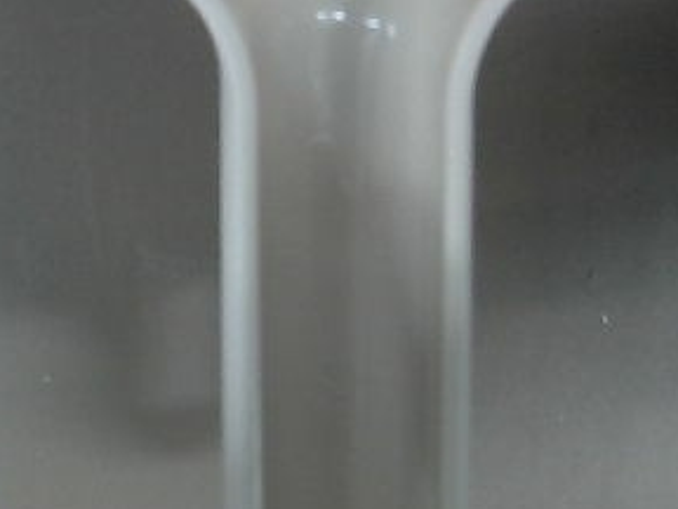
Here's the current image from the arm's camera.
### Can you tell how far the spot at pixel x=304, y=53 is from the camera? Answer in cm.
16.1

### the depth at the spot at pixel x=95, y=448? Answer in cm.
22.8

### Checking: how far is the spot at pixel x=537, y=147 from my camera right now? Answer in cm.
21.8

